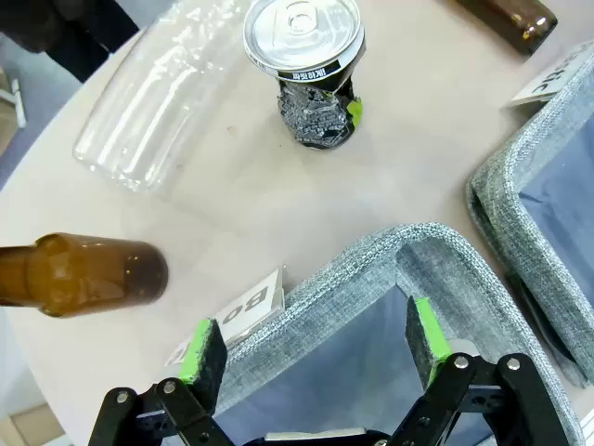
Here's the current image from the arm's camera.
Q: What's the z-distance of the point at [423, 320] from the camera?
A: 11.6 cm
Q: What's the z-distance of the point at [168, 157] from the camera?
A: 27.8 cm
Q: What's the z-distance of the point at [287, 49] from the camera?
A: 13.5 cm
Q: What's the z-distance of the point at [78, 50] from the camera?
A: 85.8 cm
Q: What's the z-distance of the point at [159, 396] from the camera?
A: 8.7 cm
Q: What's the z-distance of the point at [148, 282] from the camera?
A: 24.0 cm
